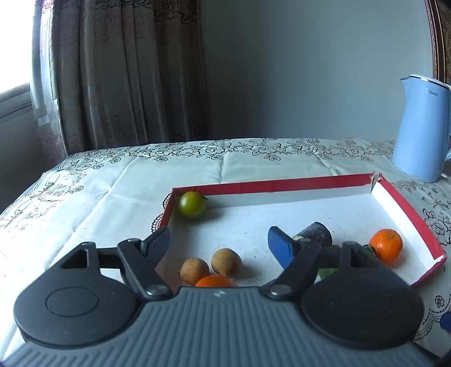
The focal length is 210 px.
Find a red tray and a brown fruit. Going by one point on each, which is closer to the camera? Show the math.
Red tray: pixel (271, 185), depth ≈ 27.8 cm
Brown fruit: pixel (226, 262), depth ≈ 17.7 cm
Comparison: 17.7 < 27.8
Closer: brown fruit
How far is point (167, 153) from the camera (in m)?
0.47
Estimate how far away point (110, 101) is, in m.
0.65
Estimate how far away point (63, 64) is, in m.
0.44
